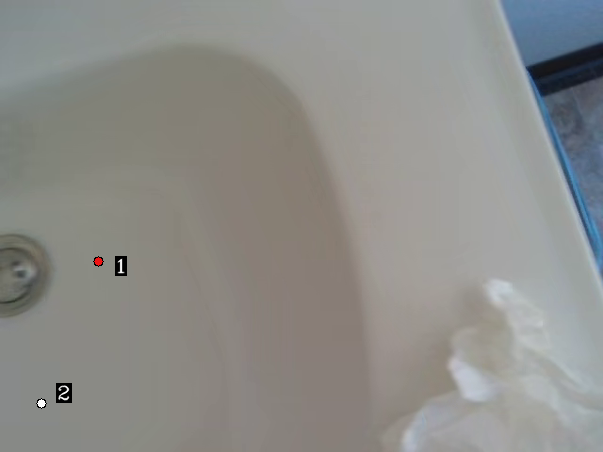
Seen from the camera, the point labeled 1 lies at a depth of 15.1 inches.
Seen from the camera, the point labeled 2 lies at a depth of 14.6 inches.
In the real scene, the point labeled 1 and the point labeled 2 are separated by 3.8 inches, point to point.
